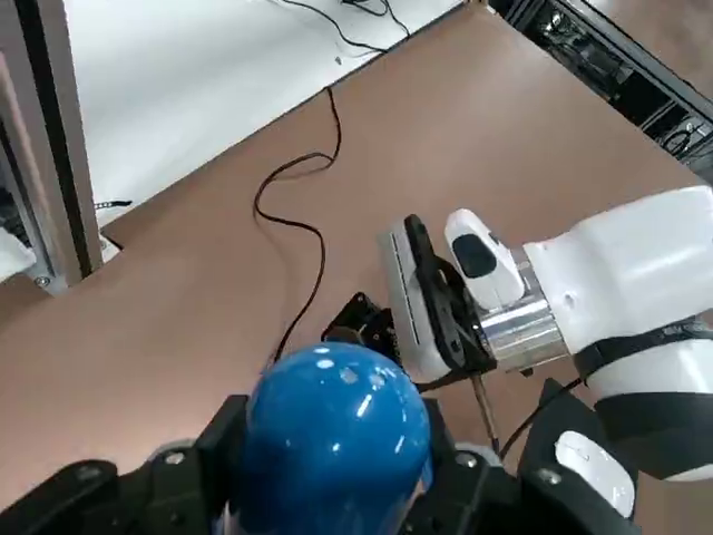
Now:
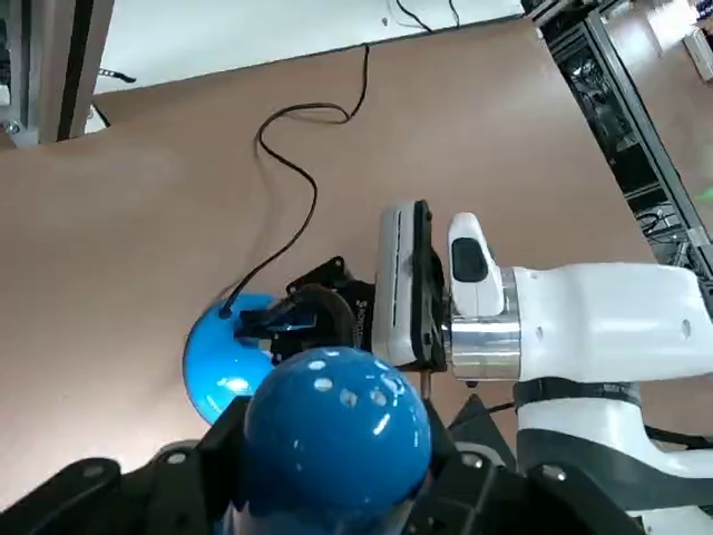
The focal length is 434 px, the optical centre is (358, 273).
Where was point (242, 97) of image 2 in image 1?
[230, 179]
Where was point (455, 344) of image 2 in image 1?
[491, 341]
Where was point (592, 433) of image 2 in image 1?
[671, 383]
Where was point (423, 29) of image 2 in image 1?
[377, 52]
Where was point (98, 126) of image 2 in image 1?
[113, 252]
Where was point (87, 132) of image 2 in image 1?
[105, 261]
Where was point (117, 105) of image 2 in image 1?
[123, 228]
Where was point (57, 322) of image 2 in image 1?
[127, 439]
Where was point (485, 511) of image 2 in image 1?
on the gripper
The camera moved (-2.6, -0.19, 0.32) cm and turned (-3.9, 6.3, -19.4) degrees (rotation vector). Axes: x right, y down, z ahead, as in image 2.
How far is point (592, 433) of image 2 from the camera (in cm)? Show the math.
Same point in image 1: (671, 383)
Lens distortion: small
Corrected for the turn = (671, 383) rotated by (3.9, -6.3, 19.4) degrees = (555, 428)
Disparity in x = 555 - 592 = -37 px
Pixels from centre = 555 - 358 = 197 px
Depth = (focal length × move right - pixels from centre × move ahead) / disparity = (434 × (-2.6) - 197 × 0.32) / (-37) = (-1128.4 - 63.04) / (-37) = -1191.44 / (-37) = 32.2 cm
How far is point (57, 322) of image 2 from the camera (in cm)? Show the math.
Same point in image 1: (127, 439)
Lens distortion: small
Corrected for the turn = (127, 439) rotated by (3.9, -6.3, 19.4) degrees = (27, 319)
Disparity in x = 27 - 57 = -30 px
Pixels from centre = 27 - 358 = -331 px
Depth = (focal length × move right - pixels from centre × move ahead) / disparity = (434 × (-2.6) - (-331) × 0.32) / (-30) = (-1128.4 - (-105.92)) / (-30) = -1022.48 / (-30) = 34.1 cm
